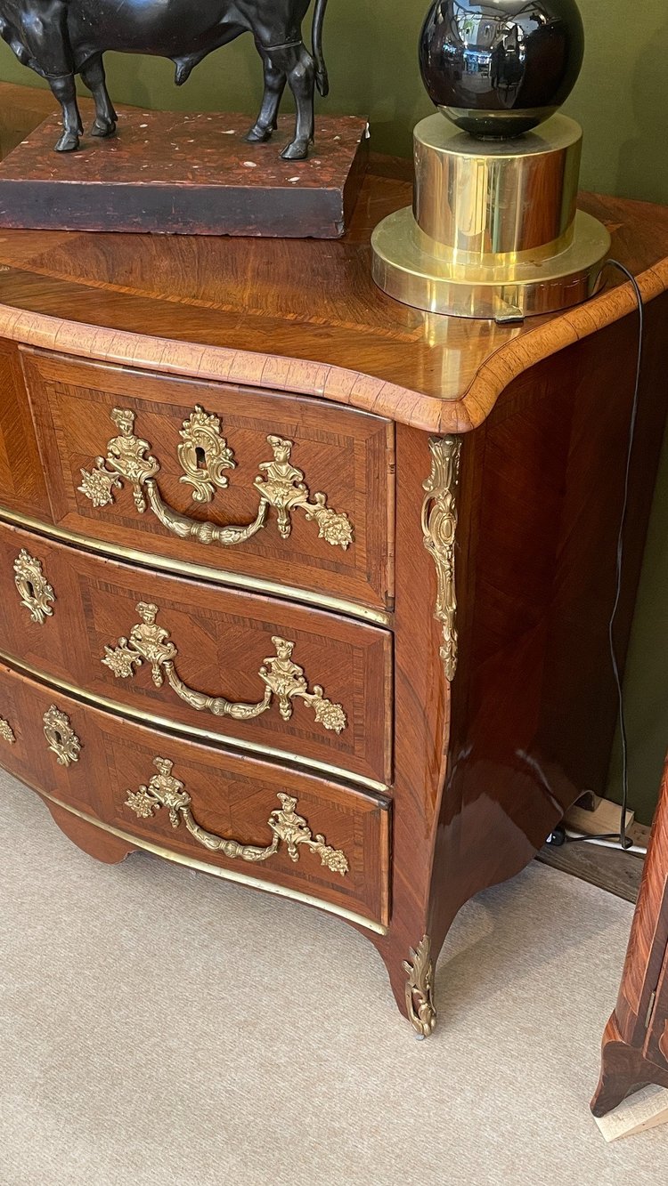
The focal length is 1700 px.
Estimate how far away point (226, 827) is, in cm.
204.3
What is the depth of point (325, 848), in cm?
196.9
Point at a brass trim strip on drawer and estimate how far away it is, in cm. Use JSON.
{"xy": [220, 872], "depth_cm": 208.8}
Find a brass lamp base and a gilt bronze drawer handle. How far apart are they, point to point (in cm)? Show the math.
Brass lamp base: pixel (492, 227), depth ≈ 167.0 cm
Gilt bronze drawer handle: pixel (204, 480), depth ≈ 174.8 cm
Offset across the image ≈ 37.9 cm
Depth offset = 174.8 − 167.0 = 7.8 cm
Straight-line distance = √(offset across the image² + depth offset²) = √(37.9² + 7.8²) = 38.7 cm
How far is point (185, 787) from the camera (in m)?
2.028
